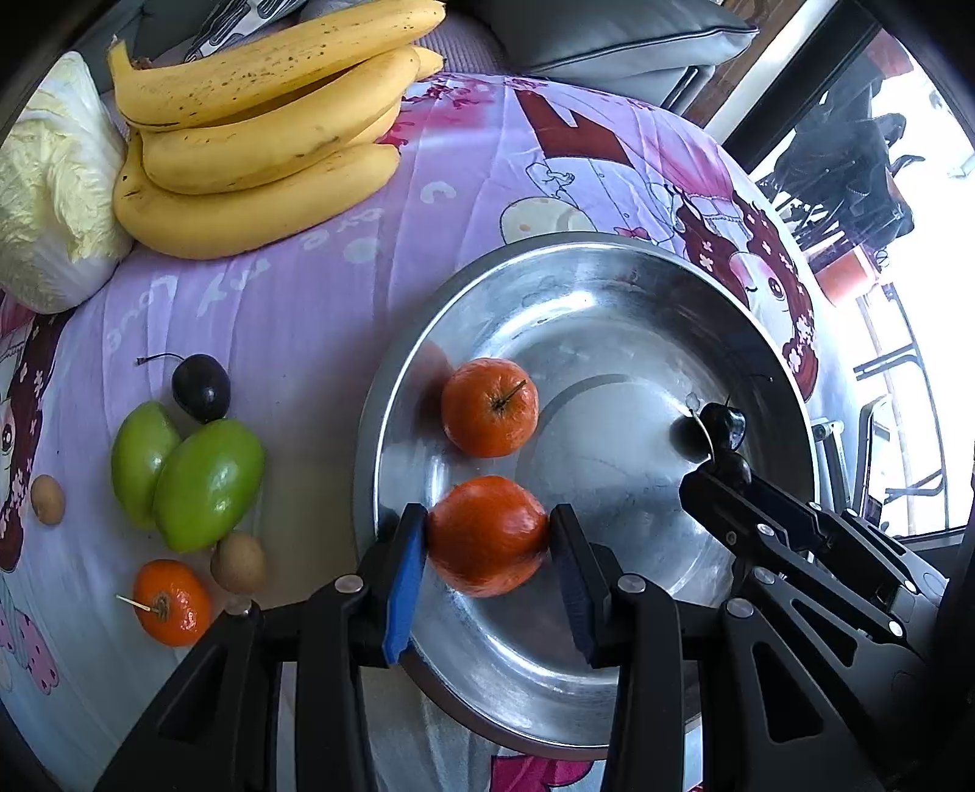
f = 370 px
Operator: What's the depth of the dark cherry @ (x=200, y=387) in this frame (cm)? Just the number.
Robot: 11.4
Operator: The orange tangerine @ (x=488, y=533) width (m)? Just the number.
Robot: 0.039
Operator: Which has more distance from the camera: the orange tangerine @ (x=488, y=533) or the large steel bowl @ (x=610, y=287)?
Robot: large steel bowl
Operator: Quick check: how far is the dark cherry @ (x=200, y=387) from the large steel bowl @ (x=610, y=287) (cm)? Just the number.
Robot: 18.9
